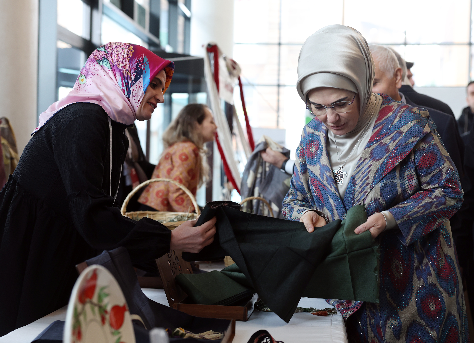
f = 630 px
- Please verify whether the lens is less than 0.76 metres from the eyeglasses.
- No.
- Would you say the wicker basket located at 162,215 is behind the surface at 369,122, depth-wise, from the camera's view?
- Yes.
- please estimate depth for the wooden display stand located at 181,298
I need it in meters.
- Approx. 1.78 metres.
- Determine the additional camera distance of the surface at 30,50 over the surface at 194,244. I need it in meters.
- Approx. 1.75 metres.
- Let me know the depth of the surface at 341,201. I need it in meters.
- Approx. 1.85 metres.
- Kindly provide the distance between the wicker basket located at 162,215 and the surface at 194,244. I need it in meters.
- Approx. 0.86 metres.
